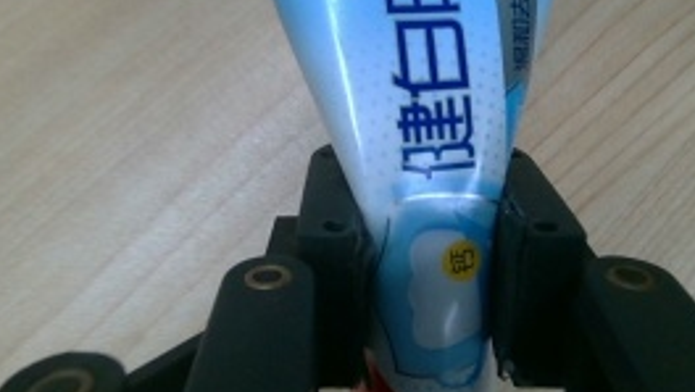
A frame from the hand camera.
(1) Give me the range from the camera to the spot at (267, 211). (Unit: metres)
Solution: 0.156
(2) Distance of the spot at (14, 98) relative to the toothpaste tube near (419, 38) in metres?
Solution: 0.135
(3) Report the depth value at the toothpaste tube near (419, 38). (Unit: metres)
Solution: 0.074
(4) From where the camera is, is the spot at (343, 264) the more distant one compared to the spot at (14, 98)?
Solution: no
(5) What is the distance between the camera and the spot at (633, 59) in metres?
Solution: 0.149
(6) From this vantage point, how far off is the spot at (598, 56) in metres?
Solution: 0.149
